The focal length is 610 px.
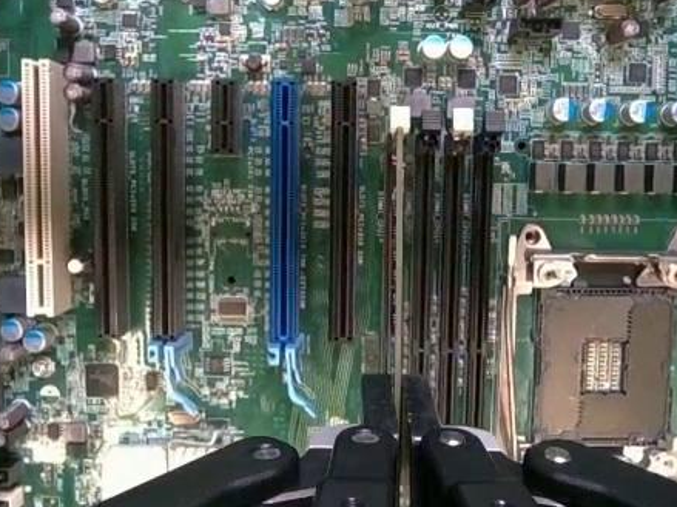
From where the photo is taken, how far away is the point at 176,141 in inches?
7.93

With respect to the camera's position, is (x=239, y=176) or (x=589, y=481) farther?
(x=239, y=176)

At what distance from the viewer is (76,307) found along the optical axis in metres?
0.217

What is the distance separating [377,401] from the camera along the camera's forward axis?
13.7 cm

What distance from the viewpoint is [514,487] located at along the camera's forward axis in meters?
0.092

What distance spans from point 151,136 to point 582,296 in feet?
0.522

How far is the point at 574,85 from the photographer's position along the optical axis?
8.17 inches

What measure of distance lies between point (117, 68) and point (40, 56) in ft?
0.087

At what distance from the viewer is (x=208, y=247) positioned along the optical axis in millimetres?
215

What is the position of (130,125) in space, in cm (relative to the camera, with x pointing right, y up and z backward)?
(-7.2, 4.5, -20.9)

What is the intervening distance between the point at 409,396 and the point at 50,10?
0.573ft

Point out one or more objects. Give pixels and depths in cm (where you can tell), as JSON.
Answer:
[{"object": "processor socket", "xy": [605, 347], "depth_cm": 21.9}, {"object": "ram", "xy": [397, 247]}, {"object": "motherboard", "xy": [239, 77], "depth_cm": 20.7}]

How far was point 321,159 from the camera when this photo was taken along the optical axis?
0.691 ft

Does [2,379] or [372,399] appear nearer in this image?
[372,399]

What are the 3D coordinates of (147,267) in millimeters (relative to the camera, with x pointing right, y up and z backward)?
(-67, -5, -215)

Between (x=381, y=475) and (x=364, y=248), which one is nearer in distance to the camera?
(x=381, y=475)

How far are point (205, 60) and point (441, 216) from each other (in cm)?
9.8

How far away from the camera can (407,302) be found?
21.6cm
